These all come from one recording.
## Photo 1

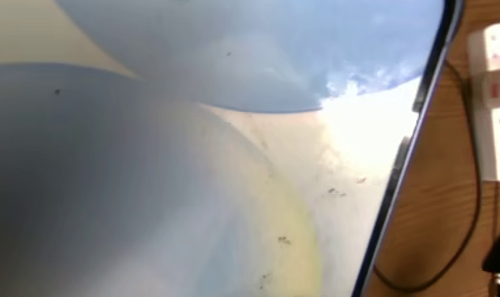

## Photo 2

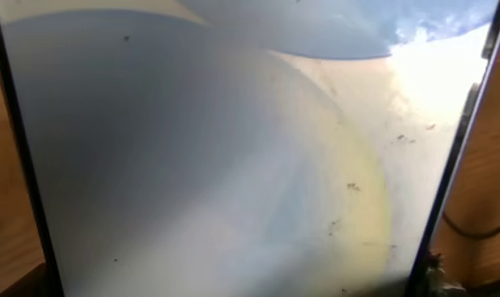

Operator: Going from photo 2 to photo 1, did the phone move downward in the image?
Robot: Yes.
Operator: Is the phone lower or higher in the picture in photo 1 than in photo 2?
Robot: Lower.
